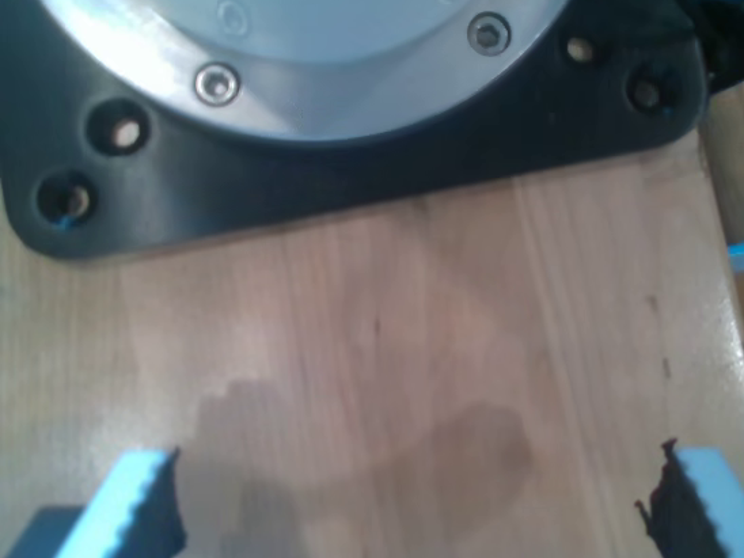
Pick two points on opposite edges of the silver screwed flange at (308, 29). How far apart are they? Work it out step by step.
Real size: about 9.0 cm
Edges: (63, 29), (546, 29)
Apparent size = 546 - 63 = 483 px
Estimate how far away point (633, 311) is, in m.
0.18
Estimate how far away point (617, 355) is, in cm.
17.9
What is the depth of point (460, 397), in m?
0.18
